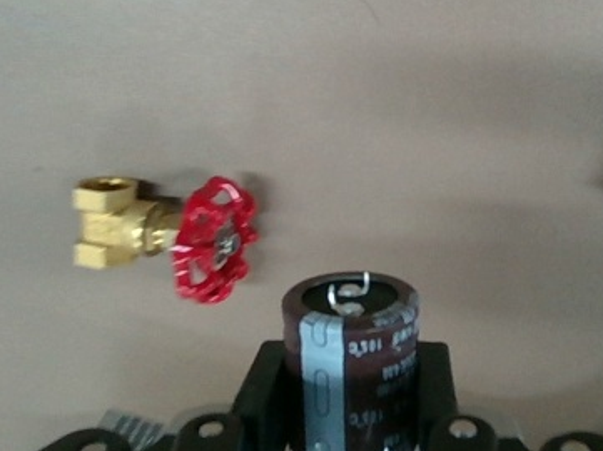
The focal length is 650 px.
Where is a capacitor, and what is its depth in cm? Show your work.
Location: (354, 393)
Edges: (300, 396), (415, 395)
Span in pixels = √((415 − 300)² + (396 − 395)²) = 115 px
True span ≈ 2.4 cm
Depth = focal length × true span / span in pixels = 650 × 2.4 / 115 = 13.6 cm
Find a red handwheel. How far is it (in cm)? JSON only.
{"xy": [202, 231], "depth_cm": 24.8}
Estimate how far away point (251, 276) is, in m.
0.296
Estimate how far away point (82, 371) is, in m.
0.305
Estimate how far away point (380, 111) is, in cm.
28.0
